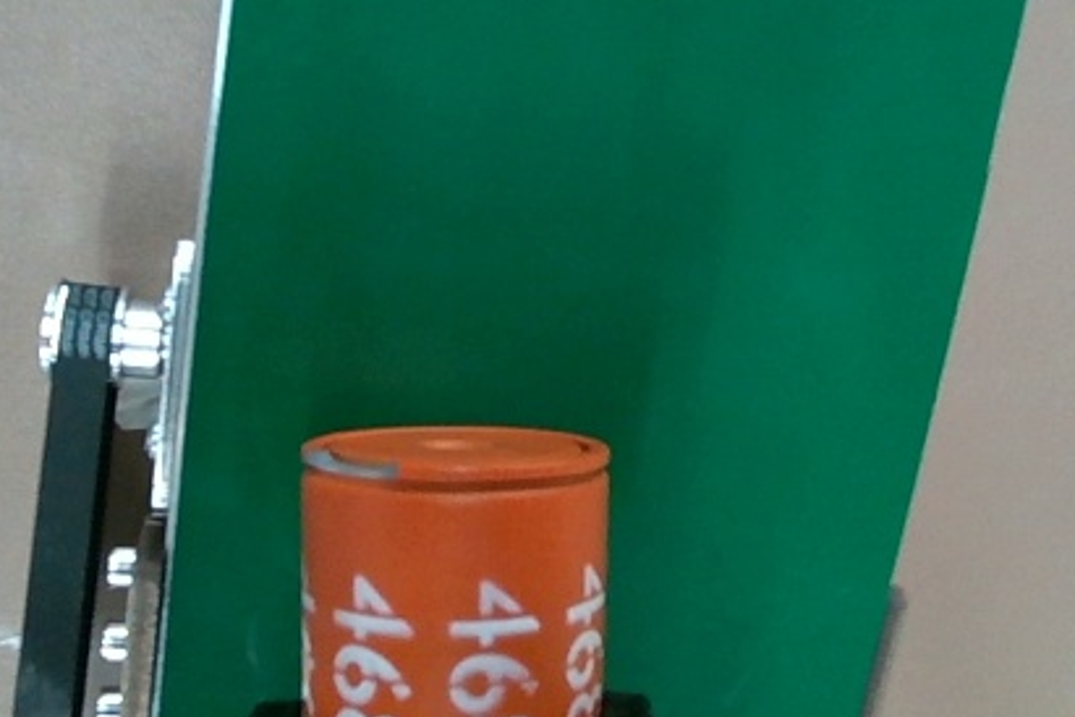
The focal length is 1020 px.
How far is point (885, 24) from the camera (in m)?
0.189
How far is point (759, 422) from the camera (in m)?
0.201
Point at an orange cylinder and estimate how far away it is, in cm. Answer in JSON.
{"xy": [451, 540], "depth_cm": 12.8}
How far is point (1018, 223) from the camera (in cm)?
29.2
